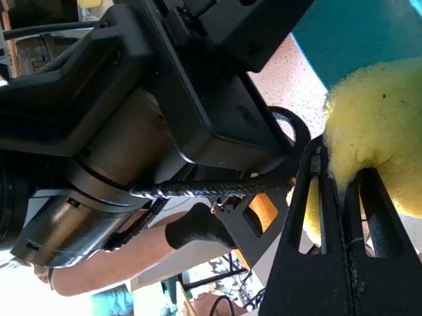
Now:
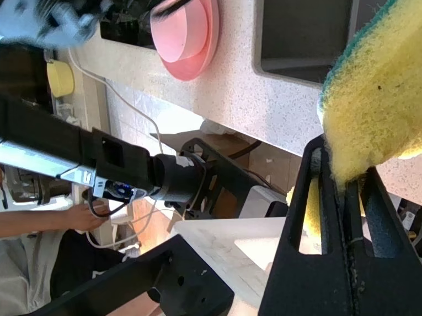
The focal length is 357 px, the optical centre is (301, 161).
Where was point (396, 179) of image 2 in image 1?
out of view
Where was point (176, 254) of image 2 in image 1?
out of view
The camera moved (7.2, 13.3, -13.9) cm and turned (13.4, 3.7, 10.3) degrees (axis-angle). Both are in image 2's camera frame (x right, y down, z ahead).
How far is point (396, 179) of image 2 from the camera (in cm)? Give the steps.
In image 1: out of view, so can't triangulate
Depth by eye ~ 40.1 cm
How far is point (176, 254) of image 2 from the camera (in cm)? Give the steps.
In image 1: out of view, so can't triangulate
Depth by eye ~ 32.0 cm
